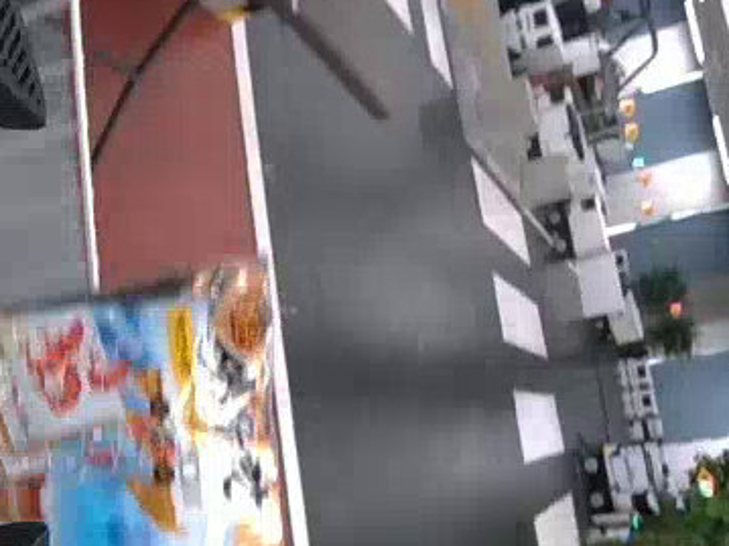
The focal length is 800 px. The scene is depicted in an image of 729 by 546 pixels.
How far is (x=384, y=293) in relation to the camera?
369.5 centimetres

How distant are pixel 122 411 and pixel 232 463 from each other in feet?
0.122

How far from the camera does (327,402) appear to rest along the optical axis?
2.935 meters

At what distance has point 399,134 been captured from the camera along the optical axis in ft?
14.379

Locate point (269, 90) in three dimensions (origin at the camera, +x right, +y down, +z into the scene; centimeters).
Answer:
(-35.3, -67.7, 301.8)

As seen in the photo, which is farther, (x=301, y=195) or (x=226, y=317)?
(x=301, y=195)

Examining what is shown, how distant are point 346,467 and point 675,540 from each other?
4566 mm

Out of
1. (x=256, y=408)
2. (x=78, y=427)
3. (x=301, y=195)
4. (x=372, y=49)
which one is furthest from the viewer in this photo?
(x=301, y=195)

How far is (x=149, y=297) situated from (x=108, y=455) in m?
0.050

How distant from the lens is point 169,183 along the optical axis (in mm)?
2259

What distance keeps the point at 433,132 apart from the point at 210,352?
4.843 metres

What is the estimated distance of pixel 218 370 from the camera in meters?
0.244

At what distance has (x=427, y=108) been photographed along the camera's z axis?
16.437 feet

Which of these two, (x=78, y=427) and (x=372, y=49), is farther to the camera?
(x=372, y=49)

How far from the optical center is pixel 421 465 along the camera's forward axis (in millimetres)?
3638

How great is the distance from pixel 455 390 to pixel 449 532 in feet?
2.713

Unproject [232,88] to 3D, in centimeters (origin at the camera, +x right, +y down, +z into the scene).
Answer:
(-44.4, -62.2, 273.7)

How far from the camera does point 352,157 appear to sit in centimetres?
366.8

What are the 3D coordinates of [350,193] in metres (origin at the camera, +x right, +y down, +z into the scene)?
(-0.062, -0.345, 3.554)

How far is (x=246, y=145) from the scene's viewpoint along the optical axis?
274.8 centimetres

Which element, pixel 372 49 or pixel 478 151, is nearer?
pixel 372 49

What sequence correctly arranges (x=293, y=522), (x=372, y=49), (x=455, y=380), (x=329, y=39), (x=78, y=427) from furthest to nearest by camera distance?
(x=455, y=380)
(x=293, y=522)
(x=372, y=49)
(x=329, y=39)
(x=78, y=427)

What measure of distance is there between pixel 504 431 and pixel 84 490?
16.306ft
